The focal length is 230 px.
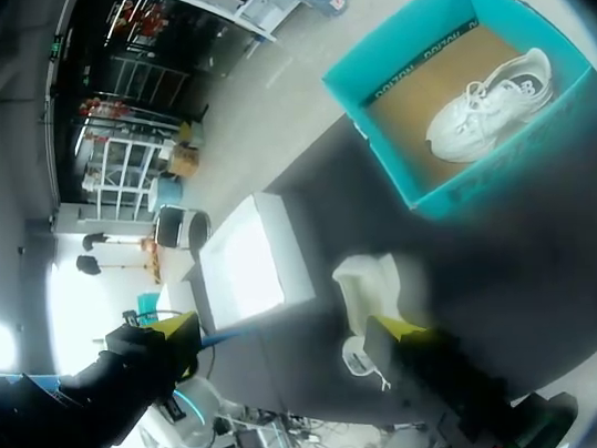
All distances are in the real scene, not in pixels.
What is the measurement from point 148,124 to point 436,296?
11.480 feet

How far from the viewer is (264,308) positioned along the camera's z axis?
51.6cm

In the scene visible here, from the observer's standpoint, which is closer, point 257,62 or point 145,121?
point 257,62

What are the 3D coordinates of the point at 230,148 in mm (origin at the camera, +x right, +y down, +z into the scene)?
(-743, -849, 2433)

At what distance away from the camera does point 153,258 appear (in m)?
4.10

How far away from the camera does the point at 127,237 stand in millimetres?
3863

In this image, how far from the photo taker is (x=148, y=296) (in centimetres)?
146.2

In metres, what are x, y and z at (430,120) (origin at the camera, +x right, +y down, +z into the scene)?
(0.251, -0.196, 0.361)

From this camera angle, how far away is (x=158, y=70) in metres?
3.34

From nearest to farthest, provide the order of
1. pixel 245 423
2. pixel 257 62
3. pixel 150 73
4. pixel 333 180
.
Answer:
pixel 333 180 < pixel 245 423 < pixel 257 62 < pixel 150 73

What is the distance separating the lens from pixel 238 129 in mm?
2344

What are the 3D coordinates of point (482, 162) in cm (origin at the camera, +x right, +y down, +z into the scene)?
(20.6, -7.0, 19.5)

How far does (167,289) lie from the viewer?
39.32 inches

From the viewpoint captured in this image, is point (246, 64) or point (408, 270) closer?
point (408, 270)

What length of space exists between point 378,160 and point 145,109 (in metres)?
3.54

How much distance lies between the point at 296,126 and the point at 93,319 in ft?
14.50

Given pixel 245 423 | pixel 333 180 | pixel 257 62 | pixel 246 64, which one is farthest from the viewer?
pixel 246 64

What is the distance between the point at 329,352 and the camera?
1.628 feet

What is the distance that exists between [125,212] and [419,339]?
5.39 m

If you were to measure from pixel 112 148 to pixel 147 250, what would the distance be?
225.1 centimetres

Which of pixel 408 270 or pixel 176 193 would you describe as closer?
pixel 408 270

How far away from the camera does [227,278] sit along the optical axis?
642mm

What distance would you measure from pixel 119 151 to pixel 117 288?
2.49 meters
